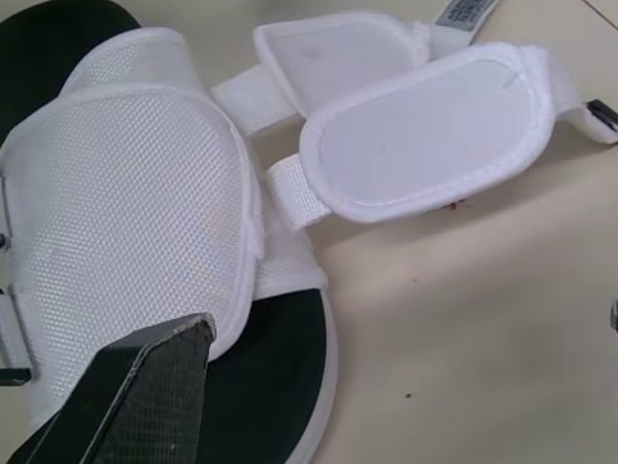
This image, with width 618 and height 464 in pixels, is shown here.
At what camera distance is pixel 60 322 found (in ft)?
0.603

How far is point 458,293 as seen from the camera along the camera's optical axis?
0.727 ft

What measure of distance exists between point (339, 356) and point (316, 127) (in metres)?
0.080

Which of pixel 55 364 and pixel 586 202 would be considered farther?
pixel 586 202

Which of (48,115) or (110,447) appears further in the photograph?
(48,115)

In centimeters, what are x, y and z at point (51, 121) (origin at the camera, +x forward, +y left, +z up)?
(20.5, 8.3, 3.5)

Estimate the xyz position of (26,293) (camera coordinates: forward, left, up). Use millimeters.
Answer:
(191, 87, -19)

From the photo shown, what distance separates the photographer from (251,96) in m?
0.219

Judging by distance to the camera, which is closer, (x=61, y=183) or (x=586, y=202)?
(x=61, y=183)

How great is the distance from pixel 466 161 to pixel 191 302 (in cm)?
9.4

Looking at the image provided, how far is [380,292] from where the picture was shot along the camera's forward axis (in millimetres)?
226

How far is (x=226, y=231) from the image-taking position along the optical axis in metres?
0.190

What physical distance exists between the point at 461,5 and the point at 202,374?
27.5 centimetres

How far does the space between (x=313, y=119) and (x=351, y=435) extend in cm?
10.5

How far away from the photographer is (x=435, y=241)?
0.237m

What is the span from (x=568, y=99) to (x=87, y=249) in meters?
0.161

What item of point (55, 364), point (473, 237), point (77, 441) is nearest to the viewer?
point (77, 441)

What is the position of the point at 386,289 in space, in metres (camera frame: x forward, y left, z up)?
(0.226, -0.030, -0.022)

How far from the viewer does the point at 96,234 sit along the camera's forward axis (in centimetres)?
18.8

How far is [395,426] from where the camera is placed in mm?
194

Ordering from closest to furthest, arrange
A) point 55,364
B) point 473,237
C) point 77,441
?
1. point 77,441
2. point 55,364
3. point 473,237

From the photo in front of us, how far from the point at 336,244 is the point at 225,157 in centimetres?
6.5

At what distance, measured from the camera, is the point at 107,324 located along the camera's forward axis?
0.591ft
